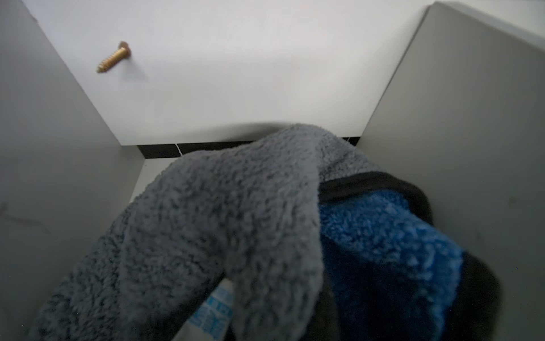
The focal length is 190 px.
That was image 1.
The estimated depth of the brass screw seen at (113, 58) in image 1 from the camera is 8.8 centimeters.
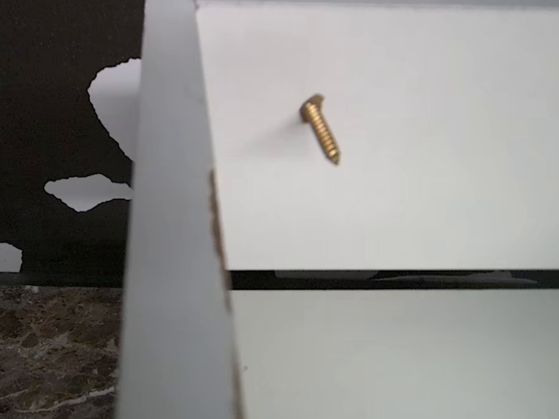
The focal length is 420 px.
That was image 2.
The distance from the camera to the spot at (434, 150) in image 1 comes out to 8.9 centimeters.
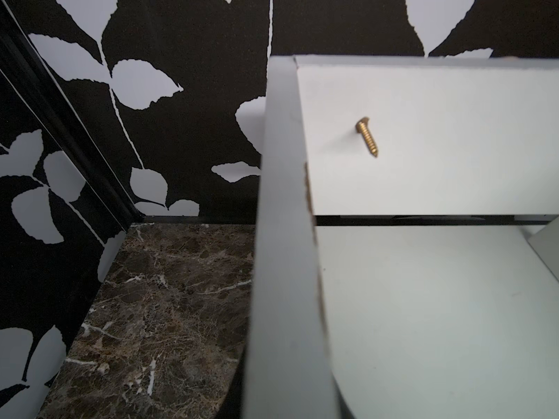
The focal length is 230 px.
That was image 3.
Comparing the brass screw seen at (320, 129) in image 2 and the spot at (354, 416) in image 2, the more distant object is the spot at (354, 416) in image 2.
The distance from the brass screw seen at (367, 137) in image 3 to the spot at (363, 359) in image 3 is 10.5 centimeters.
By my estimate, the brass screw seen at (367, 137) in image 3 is 10.4 centimeters from the camera.
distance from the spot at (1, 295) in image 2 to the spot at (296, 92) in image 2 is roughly 44.9 centimeters
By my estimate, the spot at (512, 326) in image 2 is 18.7 centimeters from the camera.
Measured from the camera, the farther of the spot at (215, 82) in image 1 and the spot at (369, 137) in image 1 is the spot at (369, 137) in image 1.
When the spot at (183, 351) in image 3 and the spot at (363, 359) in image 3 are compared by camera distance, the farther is the spot at (183, 351) in image 3.
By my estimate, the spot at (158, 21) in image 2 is 8.7 centimeters from the camera.
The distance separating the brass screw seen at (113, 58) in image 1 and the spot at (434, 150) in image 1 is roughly 15.4 centimeters.
